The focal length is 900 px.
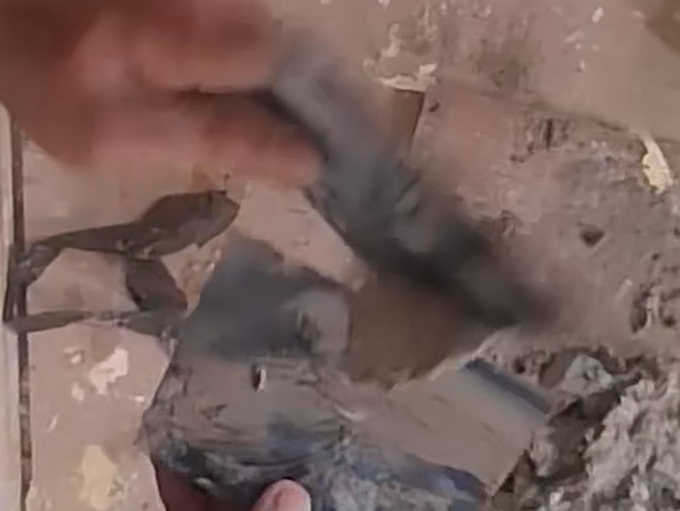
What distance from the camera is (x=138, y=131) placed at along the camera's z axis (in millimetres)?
264

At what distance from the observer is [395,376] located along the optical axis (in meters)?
0.27

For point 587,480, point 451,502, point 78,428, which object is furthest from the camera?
point 78,428

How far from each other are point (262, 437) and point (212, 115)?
0.471 ft

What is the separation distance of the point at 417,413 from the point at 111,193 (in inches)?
19.33

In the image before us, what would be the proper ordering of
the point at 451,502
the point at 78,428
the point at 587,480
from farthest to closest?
the point at 78,428 > the point at 587,480 > the point at 451,502

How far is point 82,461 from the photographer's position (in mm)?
745

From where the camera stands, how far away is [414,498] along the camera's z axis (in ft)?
1.13

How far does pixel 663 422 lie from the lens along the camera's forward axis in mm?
718

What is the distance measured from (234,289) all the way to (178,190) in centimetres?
42.9

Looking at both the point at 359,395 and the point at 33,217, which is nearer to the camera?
the point at 359,395

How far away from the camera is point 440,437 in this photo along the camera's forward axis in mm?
353

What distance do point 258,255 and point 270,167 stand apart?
0.362ft

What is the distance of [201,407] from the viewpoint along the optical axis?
1.162ft

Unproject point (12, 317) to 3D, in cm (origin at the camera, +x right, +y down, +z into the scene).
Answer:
(-27.5, 5.2, 74.1)

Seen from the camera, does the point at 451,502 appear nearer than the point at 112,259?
Yes

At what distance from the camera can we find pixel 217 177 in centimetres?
78.8

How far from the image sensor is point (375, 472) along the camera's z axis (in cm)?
34.7

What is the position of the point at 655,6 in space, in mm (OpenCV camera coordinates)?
(281, -224, 821)

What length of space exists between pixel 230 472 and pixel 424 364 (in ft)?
0.40

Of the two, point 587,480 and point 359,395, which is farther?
point 587,480

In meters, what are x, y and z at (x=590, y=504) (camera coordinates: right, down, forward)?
(0.188, 0.188, 0.696)
